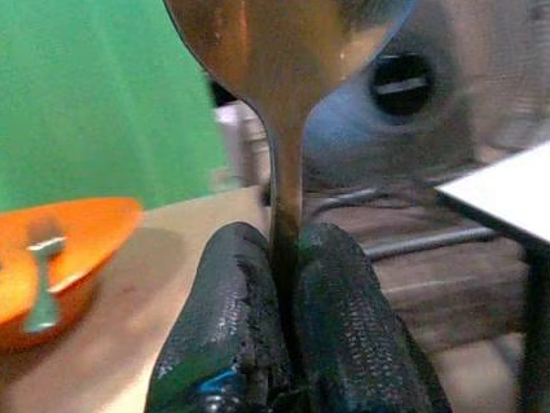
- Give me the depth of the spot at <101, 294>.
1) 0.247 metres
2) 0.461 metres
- 2
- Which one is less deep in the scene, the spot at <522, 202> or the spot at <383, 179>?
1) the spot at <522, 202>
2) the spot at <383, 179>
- 1
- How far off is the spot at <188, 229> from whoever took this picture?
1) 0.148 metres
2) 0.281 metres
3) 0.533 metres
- 3
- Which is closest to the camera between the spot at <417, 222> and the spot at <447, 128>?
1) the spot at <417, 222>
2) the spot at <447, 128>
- 2
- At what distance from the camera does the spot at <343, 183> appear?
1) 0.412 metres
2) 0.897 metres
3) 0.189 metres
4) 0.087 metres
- 2
